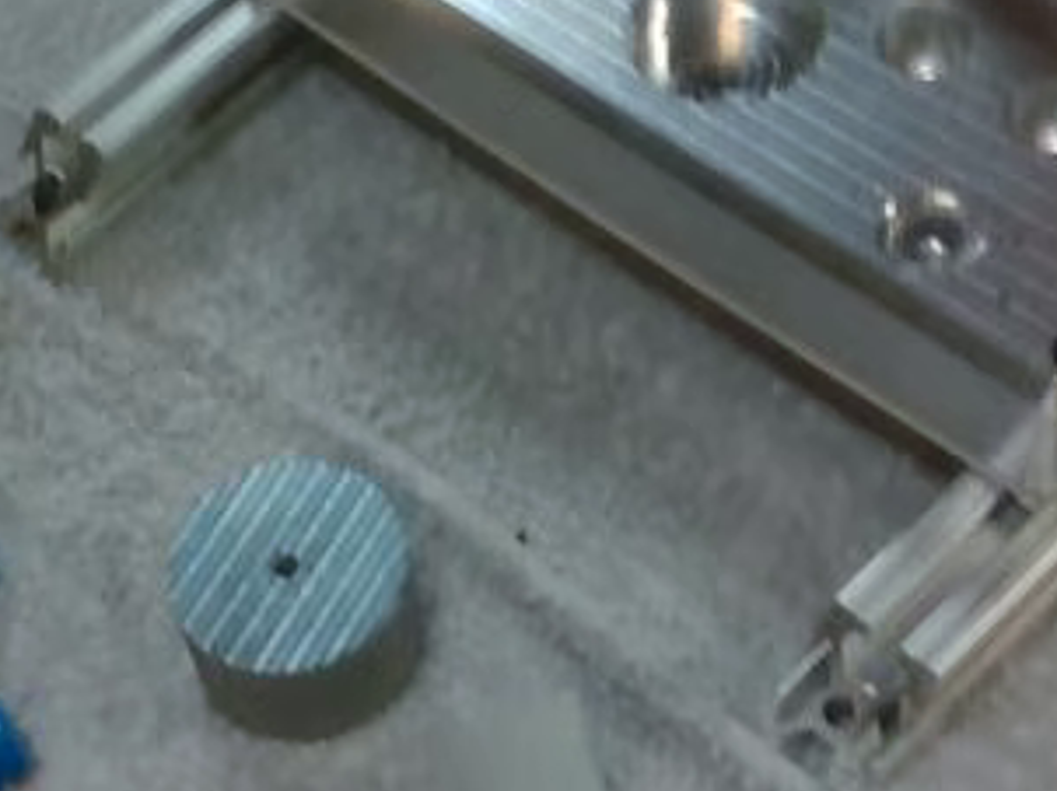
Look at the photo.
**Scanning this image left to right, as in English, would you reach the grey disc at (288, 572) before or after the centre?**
Before

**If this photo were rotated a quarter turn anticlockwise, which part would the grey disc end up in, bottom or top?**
Bottom

